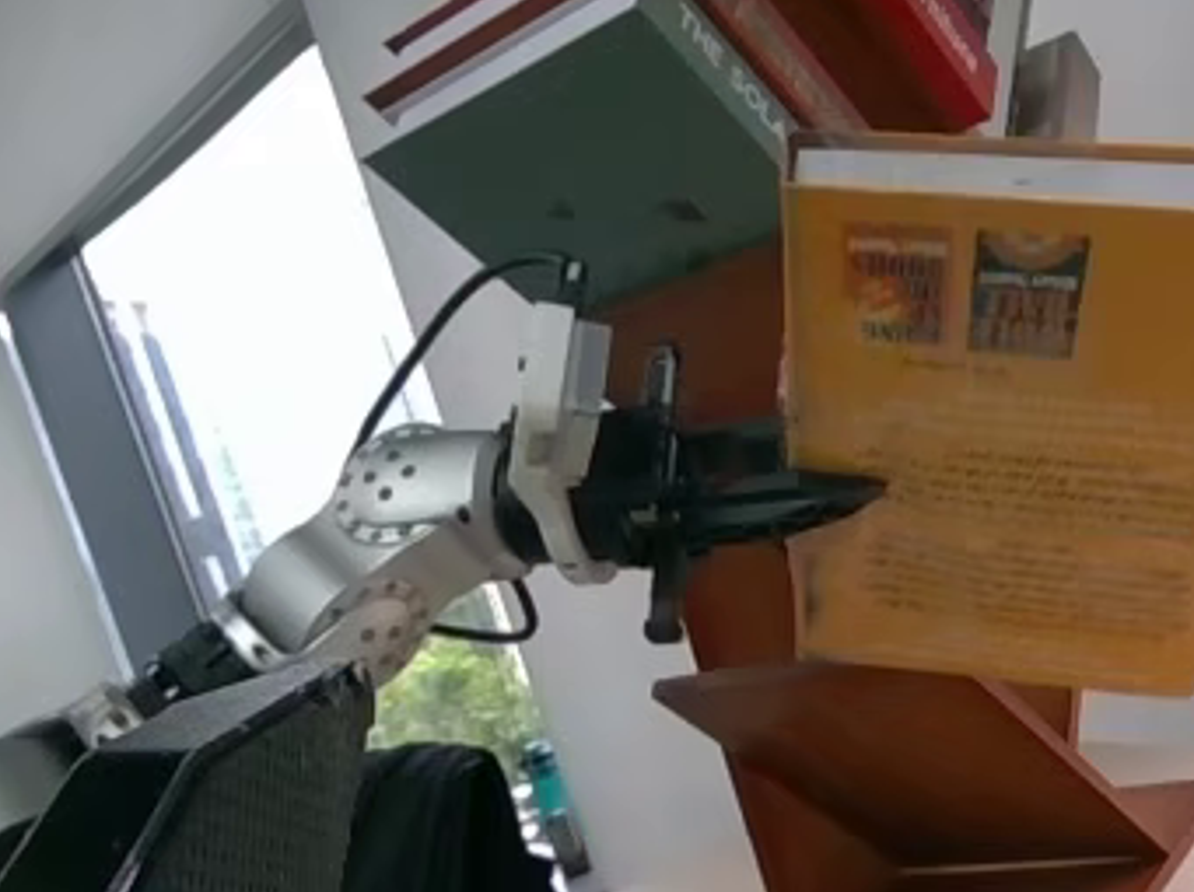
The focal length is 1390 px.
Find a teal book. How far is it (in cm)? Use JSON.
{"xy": [614, 134], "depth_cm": 53.2}
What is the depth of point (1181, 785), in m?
0.779
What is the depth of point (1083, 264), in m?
0.380
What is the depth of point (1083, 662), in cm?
48.2
